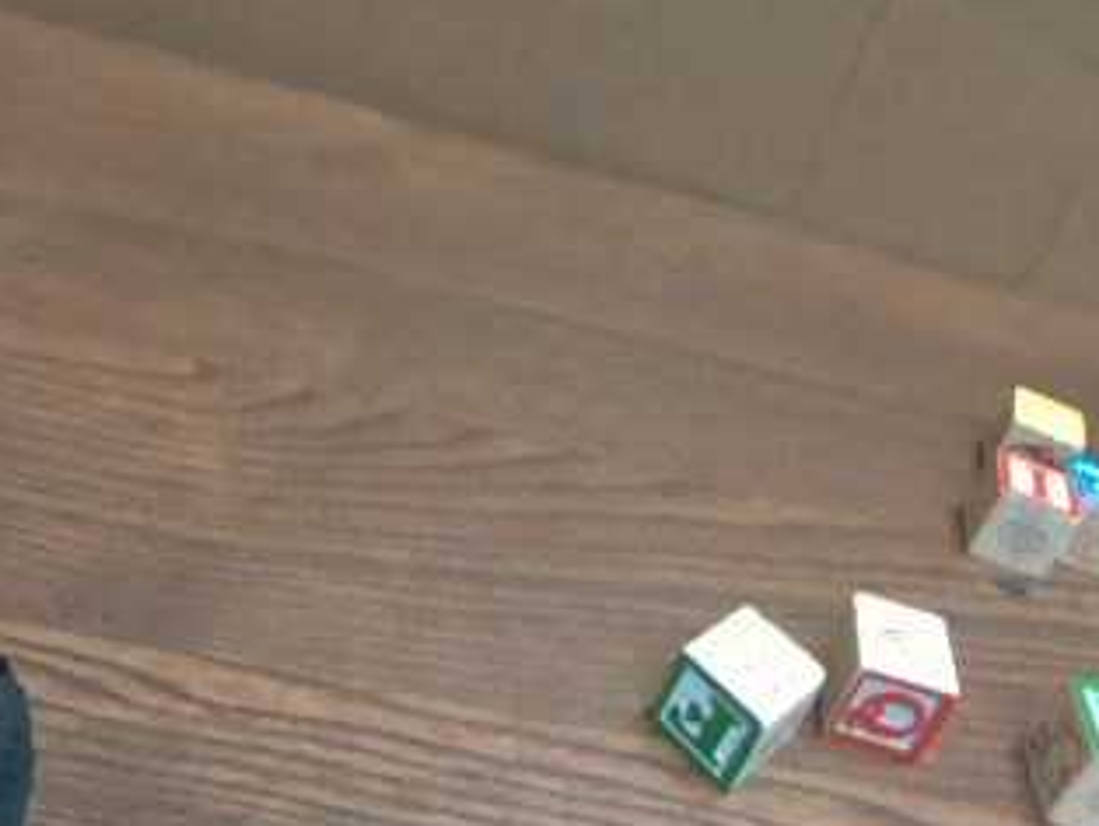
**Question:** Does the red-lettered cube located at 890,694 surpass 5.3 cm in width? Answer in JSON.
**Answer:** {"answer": false}

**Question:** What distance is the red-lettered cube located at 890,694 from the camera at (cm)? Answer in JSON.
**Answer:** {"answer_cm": 31.5}

